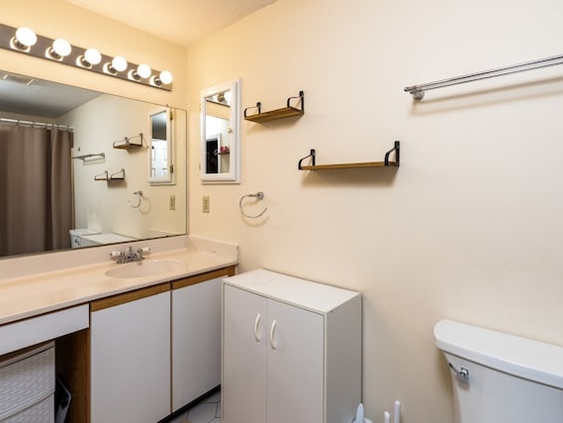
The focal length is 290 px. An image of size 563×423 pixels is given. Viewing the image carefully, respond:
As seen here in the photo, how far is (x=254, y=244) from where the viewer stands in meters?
1.88

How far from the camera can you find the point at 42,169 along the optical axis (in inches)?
62.6

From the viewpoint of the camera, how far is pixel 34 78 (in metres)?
1.53

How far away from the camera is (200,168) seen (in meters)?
2.17

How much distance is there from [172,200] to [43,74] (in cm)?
105

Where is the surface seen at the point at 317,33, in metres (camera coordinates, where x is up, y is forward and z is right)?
(0.93, 1.54, 0.18)

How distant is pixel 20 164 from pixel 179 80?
1220mm

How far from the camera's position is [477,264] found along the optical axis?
3.76 ft

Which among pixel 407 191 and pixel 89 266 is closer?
pixel 407 191

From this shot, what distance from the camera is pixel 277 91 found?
1719 mm

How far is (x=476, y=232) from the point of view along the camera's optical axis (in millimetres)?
1145

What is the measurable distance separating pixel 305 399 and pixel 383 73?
1475mm

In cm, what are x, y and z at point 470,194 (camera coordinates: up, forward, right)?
(6, 115, 72)

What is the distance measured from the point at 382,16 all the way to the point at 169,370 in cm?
207

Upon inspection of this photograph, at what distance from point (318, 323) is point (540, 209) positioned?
35.1 inches

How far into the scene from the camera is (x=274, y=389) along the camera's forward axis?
1.36 metres

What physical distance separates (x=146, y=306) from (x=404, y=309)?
1.25 metres

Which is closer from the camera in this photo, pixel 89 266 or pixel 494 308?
pixel 494 308

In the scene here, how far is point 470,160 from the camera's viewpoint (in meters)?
1.15

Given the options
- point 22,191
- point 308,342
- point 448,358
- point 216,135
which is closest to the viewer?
point 448,358

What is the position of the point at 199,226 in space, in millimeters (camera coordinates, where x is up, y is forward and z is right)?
(-114, 2232, -635)

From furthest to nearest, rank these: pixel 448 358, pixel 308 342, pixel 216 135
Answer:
1. pixel 216 135
2. pixel 308 342
3. pixel 448 358

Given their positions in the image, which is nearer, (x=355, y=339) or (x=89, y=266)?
(x=355, y=339)
